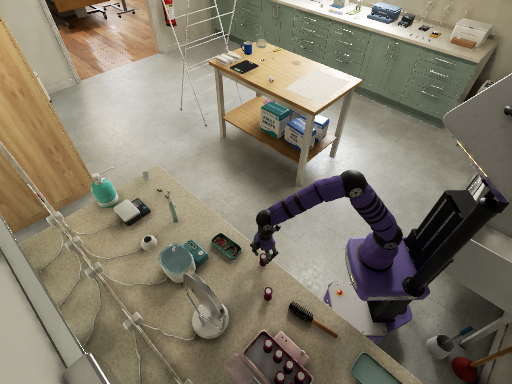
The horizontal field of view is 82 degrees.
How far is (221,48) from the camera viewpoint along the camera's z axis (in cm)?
496.6

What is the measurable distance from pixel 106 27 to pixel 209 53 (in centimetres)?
227.9

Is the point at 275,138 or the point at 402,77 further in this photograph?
the point at 402,77

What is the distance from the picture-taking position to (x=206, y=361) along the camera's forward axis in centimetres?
108.1

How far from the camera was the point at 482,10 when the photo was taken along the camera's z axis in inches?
122.48

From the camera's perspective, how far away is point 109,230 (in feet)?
4.781

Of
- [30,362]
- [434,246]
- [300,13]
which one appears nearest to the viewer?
[30,362]

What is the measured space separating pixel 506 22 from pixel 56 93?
5304 millimetres

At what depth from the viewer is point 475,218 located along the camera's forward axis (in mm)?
888

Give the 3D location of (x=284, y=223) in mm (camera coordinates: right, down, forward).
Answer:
(247, 273, 2563)

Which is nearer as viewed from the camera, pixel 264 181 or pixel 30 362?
pixel 30 362

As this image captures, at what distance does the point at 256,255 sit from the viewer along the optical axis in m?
1.297

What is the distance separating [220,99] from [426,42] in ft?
7.332

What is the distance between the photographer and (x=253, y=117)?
3157 millimetres

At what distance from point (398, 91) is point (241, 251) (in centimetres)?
319.0

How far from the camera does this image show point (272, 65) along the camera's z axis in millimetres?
2684

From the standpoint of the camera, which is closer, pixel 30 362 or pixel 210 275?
pixel 30 362

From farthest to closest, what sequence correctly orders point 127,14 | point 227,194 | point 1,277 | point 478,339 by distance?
point 127,14 → point 227,194 → point 478,339 → point 1,277

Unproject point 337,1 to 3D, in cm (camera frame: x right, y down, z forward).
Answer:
(105.1, -245.6, 381.7)

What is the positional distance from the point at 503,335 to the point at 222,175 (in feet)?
7.994

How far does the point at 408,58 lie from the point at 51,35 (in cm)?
422.2

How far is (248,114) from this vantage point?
10.477 feet

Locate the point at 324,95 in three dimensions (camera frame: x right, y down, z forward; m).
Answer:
(0.543, -0.764, 2.346)
